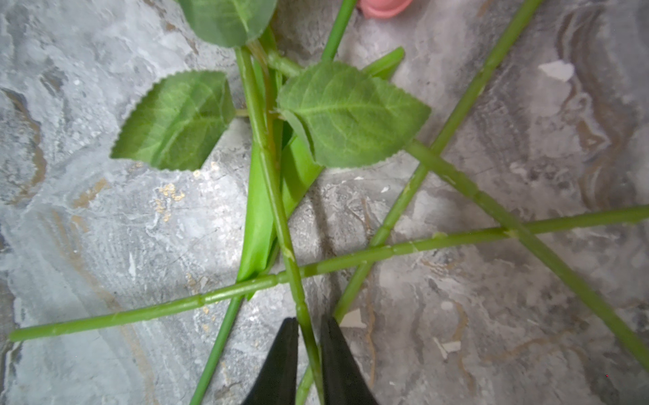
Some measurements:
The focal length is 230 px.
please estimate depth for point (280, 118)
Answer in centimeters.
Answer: That's 8.9 centimeters.
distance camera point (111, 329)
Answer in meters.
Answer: Maybe 0.121 meters.
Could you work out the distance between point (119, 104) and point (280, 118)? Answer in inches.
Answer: I'd say 3.2 inches.
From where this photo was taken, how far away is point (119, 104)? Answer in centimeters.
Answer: That's 10.6 centimeters.
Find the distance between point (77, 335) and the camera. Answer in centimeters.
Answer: That's 12.4 centimeters.
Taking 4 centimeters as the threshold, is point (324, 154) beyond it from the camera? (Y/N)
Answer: Y
